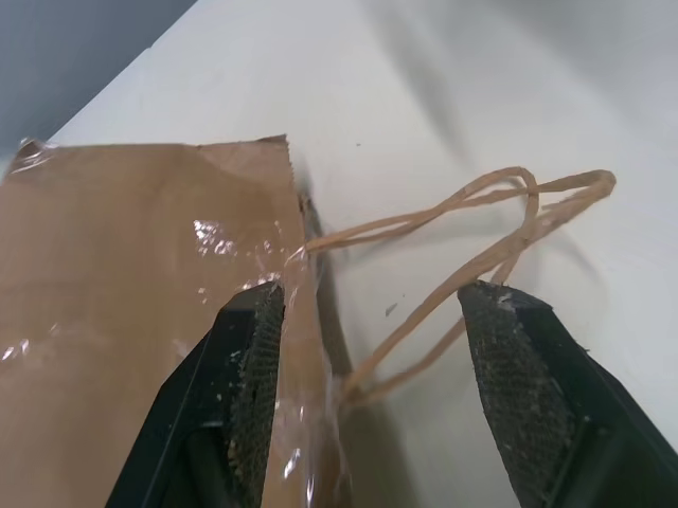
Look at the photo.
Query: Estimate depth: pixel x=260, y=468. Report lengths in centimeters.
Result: 7.4 cm
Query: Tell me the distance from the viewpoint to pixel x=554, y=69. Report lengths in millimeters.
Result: 161 mm
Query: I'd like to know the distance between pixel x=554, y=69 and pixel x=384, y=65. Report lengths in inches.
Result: 3.5 in
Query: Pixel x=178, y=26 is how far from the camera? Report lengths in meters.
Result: 0.448 m
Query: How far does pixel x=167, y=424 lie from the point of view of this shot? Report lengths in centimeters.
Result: 6.0 cm
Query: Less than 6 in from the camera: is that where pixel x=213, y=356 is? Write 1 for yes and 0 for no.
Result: 1
